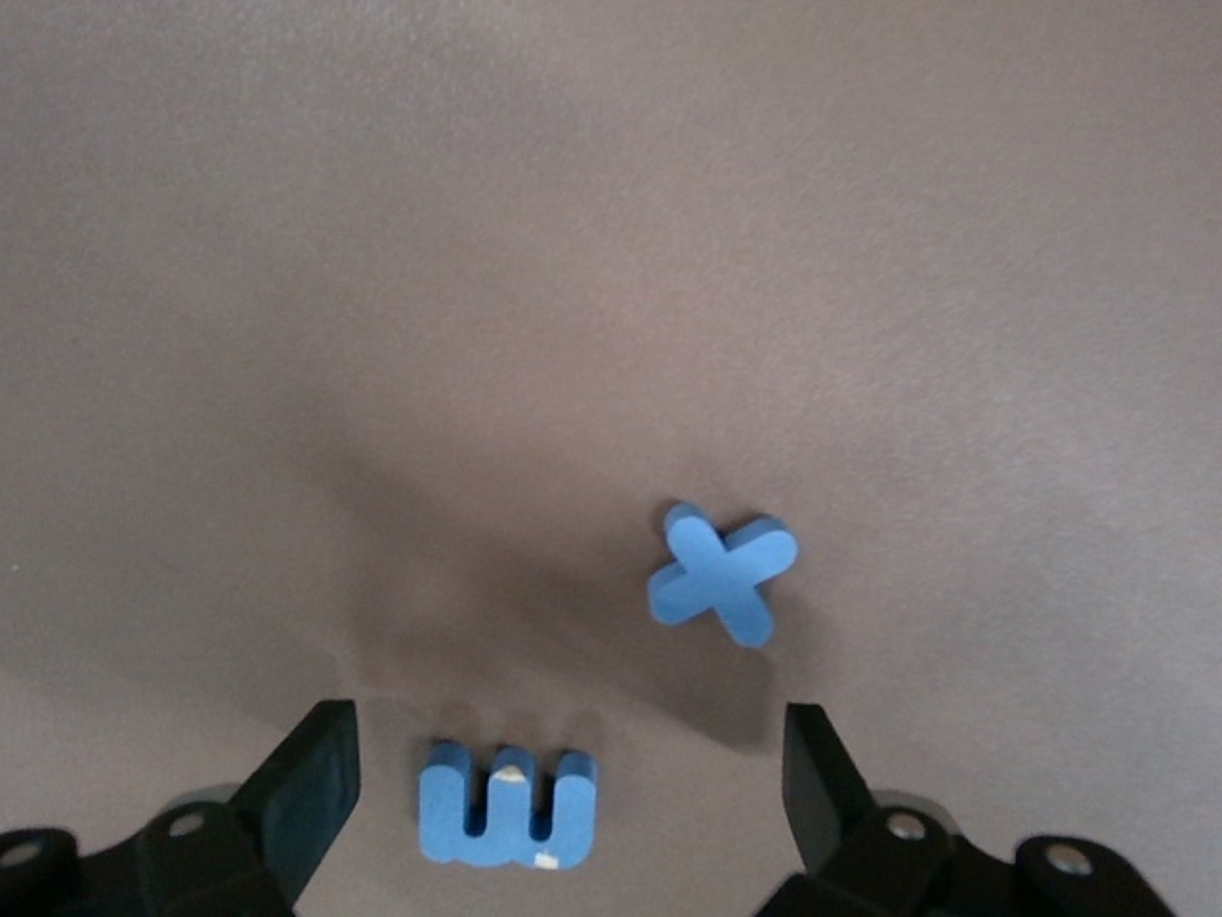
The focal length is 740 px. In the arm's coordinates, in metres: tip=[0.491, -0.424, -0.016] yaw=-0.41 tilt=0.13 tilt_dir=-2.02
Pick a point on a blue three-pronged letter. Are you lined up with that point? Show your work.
Blue three-pronged letter: at (508, 805)
Where the gripper would land: (570, 746)
Error right in the picture ≈ -0.011 m
Error up in the picture ≈ -0.004 m
Picture right, in the arm's axes = (cos(yaw), sin(yaw)) = (cos(-0.41), sin(-0.41)) = (0.917, -0.399)
Picture up, in the arm's axes = (-sin(yaw), cos(yaw)) = (0.399, 0.917)
Move = error right · picture right + error up · picture up = -0.011 · (0.917, -0.399) + (-0.004) · (0.399, 0.917) = (-0.012, 0.001) m
Target = tip + move = (0.491, -0.424) + (-0.012, 0.001) = (0.479, -0.423) m
Length of the move = √((-0.012)² + 0.001²) = 0.012 m
Lined up (within 0.02 m)? 0.012 < 0.02, so yes
